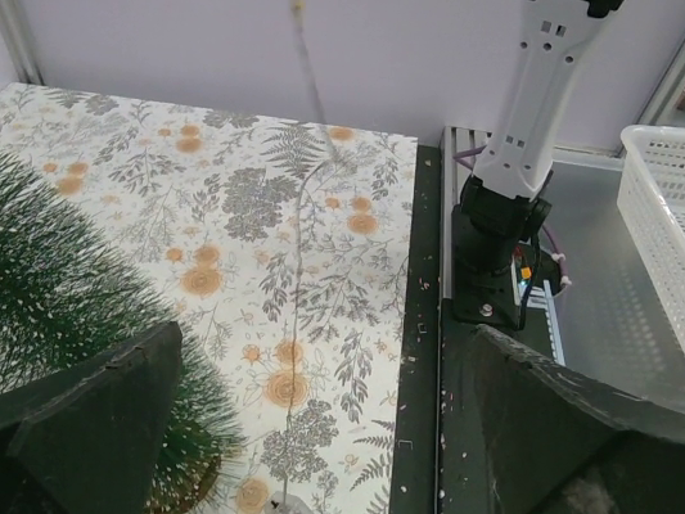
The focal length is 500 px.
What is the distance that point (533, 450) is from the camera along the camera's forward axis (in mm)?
101

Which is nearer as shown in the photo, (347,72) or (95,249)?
(95,249)

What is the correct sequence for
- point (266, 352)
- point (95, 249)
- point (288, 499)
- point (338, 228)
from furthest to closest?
point (338, 228)
point (266, 352)
point (288, 499)
point (95, 249)

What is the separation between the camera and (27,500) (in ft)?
0.235

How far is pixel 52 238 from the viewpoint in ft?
0.810

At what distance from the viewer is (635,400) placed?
92 millimetres

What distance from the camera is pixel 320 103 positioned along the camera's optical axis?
84.4 cm

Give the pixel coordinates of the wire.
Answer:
(298, 255)

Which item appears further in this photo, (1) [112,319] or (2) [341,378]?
(2) [341,378]

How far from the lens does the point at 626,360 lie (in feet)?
1.779

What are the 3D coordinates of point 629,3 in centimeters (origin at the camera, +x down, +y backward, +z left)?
(-33.8, -68.2, -38.1)

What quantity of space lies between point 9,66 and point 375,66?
0.622 meters

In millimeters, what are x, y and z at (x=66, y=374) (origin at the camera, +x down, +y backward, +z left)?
(24, -99, 56)

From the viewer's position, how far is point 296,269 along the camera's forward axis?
596 mm

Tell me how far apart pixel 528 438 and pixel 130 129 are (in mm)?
807

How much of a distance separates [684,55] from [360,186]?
478 mm

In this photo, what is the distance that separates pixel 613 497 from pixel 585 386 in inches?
1.05

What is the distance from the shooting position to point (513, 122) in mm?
440
